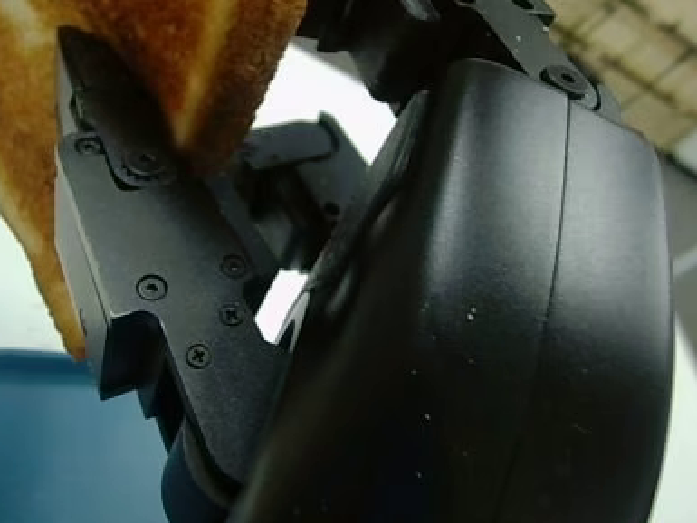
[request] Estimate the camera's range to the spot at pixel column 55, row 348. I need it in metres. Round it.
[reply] 0.23 m or so.
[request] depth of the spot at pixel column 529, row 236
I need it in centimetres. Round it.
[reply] I'd estimate 7 cm.
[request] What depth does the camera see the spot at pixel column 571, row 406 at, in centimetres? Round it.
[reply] It's roughly 6 cm from the lens.
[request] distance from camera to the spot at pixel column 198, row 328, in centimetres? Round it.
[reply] Estimated at 7 cm.
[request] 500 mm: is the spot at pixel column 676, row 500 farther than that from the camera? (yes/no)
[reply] no
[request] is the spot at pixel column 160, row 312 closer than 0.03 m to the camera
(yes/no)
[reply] no
